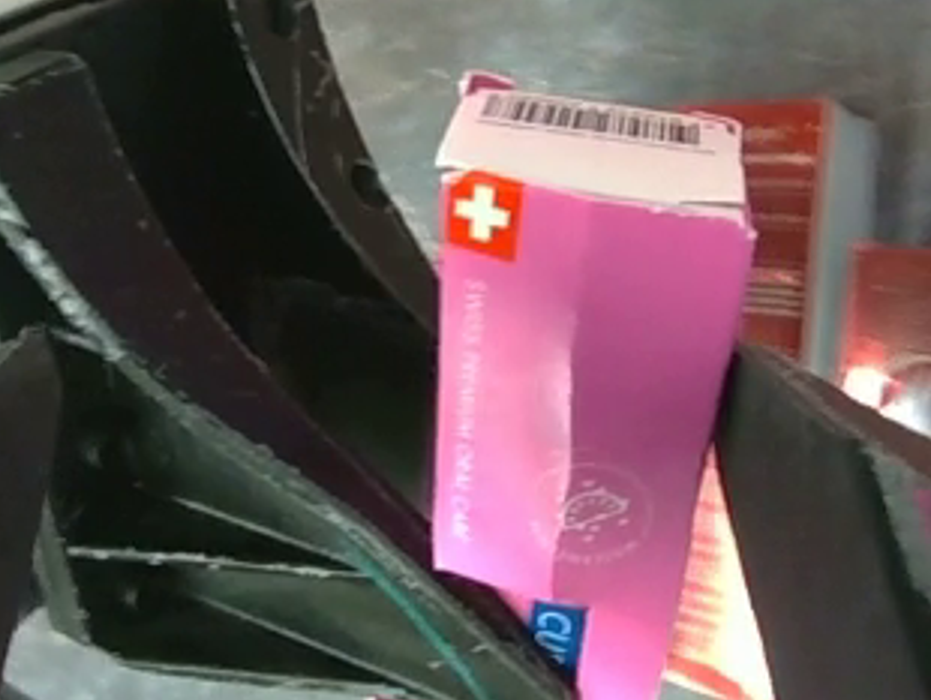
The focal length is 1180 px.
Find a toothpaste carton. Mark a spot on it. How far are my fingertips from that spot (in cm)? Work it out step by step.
Where the fingertips would meet: pixel (381, 368), depth ~ 14.9 cm
Toothpaste carton: pixel (599, 238), depth ~ 13.1 cm
Forward = object depth - fingertip depth = 13.1 - 14.9 = -1.8 cm
Right of the fingertips ~ 2.4 cm
Down from the fingertips ~ -1.7 cm
Straight-line distance = sqrt(forward**2 + right**2 + down**2) = sqrt((-1.8)**2 + 2.4**2 + (-1.7)**2) = 3.4 cm
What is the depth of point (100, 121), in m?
0.16
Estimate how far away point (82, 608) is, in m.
0.19
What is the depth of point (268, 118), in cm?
19.0
